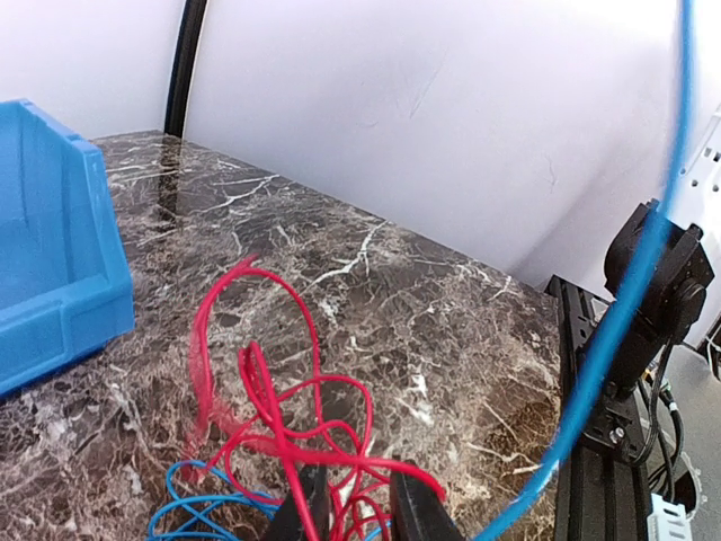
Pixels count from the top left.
> I need the distance between the fingertips and the blue bin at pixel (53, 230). Answer in a sentence.
The blue bin lies roughly 24.4 cm from the fingertips.
